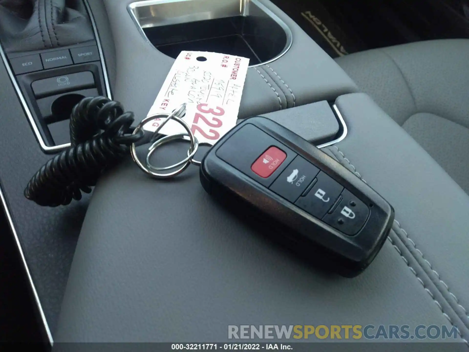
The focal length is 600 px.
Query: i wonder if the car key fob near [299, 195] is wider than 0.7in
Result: yes
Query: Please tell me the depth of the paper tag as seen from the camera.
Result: 11.0in
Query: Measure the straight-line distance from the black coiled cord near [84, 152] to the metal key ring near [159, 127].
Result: 1.3in
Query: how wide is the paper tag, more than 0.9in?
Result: yes
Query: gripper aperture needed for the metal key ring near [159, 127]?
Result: 1.2in
